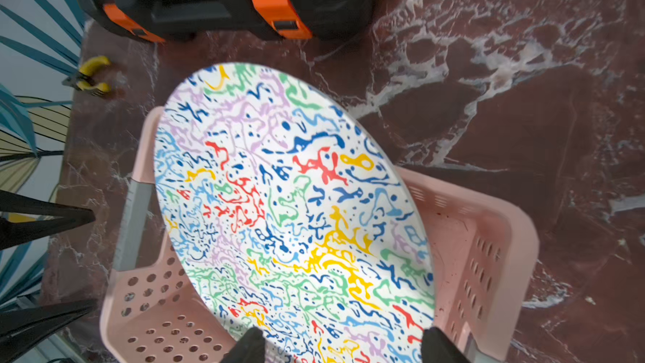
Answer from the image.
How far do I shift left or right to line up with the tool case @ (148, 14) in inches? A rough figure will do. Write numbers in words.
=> left nine inches
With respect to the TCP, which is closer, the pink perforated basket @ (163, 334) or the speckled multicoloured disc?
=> the speckled multicoloured disc
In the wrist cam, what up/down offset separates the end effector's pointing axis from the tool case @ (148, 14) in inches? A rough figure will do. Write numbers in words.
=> up five inches
